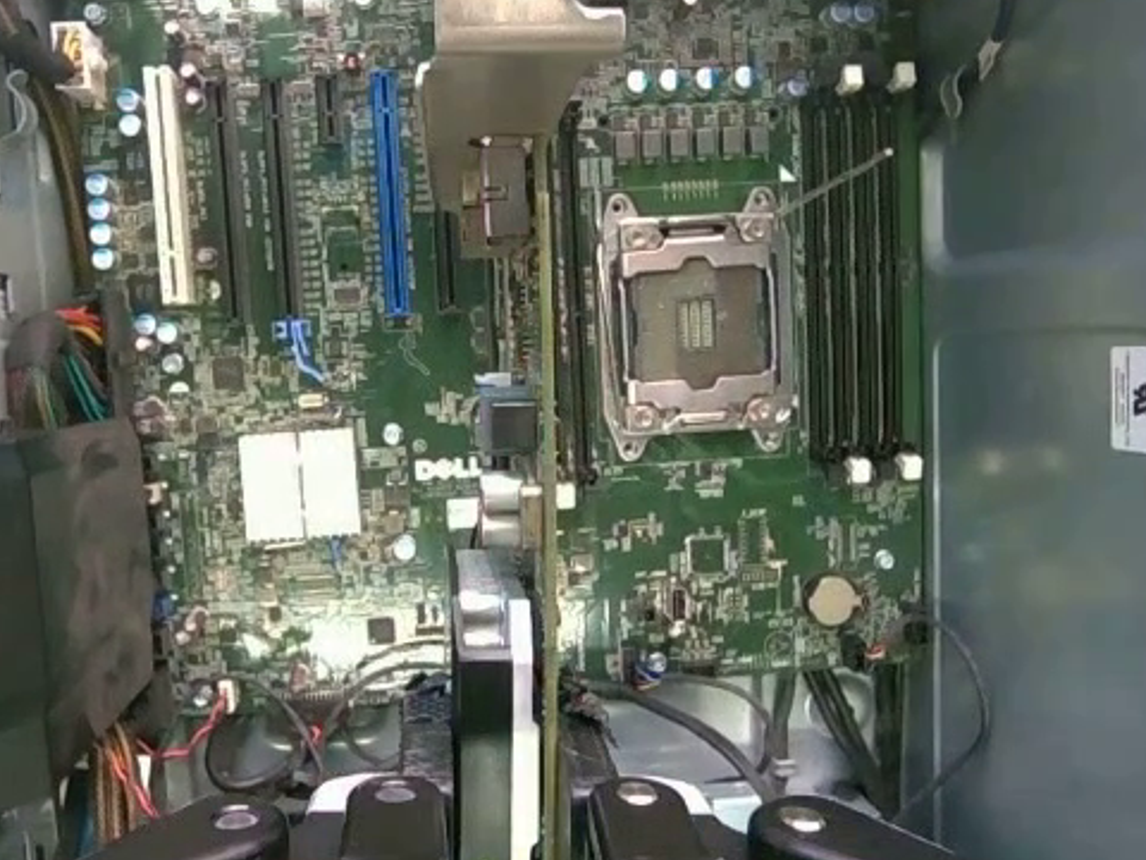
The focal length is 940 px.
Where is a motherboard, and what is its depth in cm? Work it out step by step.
Pixel: (325, 361)
Endpoints: (122, 312), (915, 265)
Size in pixels = √((915 - 122)² + (312 - 265)²) = 794 px
True size ≈ 31.6 cm
Distance from the camera = focal length · true size / size in pixels = 940 · 31.6 / 794 = 37.4 cm
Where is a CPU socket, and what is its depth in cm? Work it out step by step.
Pixel: (698, 321)
Endpoints: (692, 215), (699, 430)
Size in pixels = √((699 - 692)² + (430 - 215)²) = 215 px
True size ≈ 8.5 cm
Distance from the camera = focal length · true size / size in pixels = 940 · 8.5 / 215 = 37.2 cm
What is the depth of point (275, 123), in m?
0.360
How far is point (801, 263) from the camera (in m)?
0.375
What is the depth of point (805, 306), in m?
0.377
